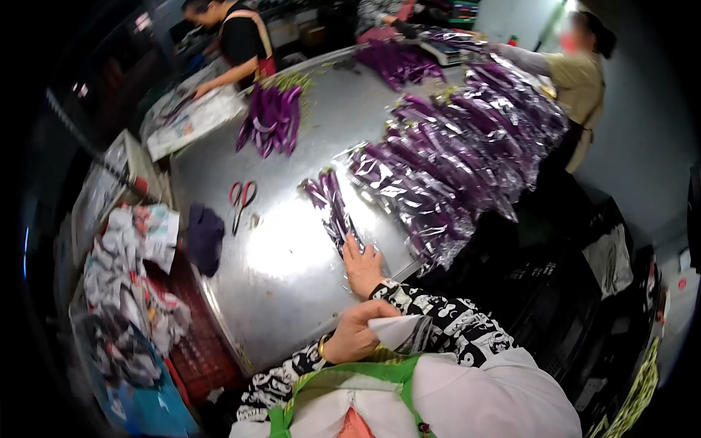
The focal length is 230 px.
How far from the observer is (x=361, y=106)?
0.824 m

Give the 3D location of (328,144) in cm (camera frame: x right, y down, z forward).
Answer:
(-12.0, -25.8, 74.9)

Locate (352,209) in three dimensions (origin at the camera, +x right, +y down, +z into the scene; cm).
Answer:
(-3.0, -2.7, 63.8)

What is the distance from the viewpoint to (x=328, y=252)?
23.46 inches

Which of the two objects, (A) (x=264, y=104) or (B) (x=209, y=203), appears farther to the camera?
(A) (x=264, y=104)

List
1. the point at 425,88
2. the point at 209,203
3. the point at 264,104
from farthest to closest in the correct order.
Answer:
the point at 425,88 → the point at 264,104 → the point at 209,203

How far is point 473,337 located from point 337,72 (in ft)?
3.754

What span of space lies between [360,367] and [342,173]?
0.534m

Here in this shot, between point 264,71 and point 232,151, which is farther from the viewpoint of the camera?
point 264,71

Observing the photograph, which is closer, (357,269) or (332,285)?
(357,269)

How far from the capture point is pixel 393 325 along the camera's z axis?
0.234m

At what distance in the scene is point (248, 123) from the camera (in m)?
0.755

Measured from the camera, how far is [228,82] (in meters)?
0.772

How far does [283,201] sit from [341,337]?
1.634ft

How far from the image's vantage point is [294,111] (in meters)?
0.801

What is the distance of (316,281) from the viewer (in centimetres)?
57.4

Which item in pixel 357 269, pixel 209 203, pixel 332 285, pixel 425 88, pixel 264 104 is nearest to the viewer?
pixel 357 269

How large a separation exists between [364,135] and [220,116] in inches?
27.63

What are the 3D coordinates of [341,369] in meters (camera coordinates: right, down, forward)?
(-0.024, 0.169, 0.211)

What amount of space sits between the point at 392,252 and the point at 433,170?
0.851 ft

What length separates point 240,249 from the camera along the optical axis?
605 millimetres

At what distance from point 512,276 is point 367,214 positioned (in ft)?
2.426

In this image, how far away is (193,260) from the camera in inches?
22.34
